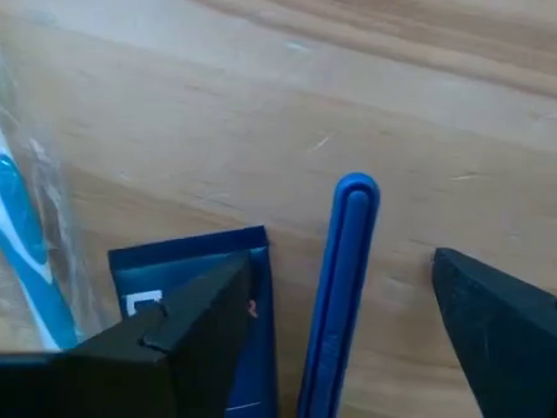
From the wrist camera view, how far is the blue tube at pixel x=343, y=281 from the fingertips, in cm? 1.2 cm
